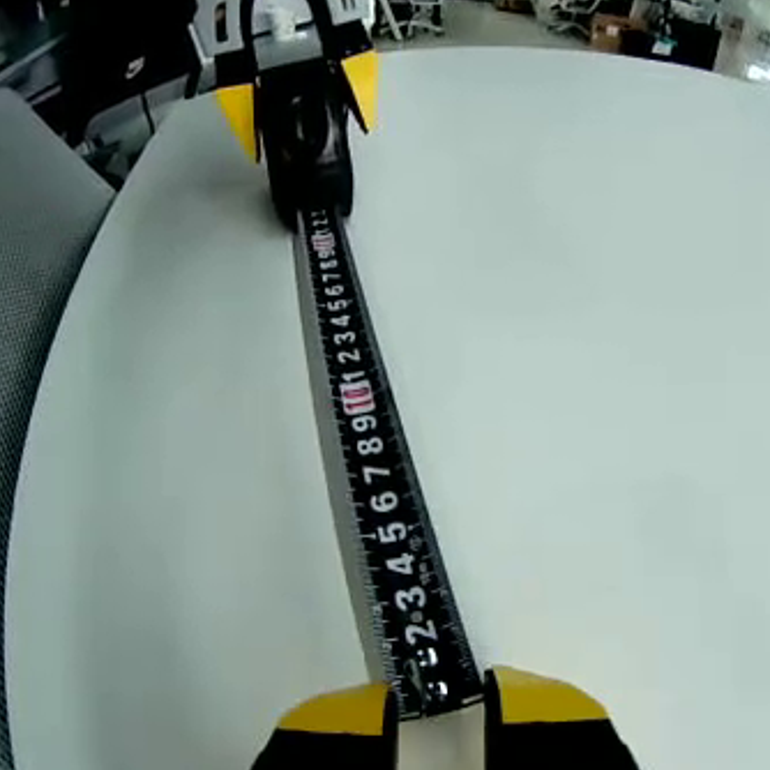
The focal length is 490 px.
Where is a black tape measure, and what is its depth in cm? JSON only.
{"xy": [420, 639], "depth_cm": 11.9}
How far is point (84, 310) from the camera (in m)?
0.21
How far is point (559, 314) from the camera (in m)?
0.20
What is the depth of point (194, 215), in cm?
25.7
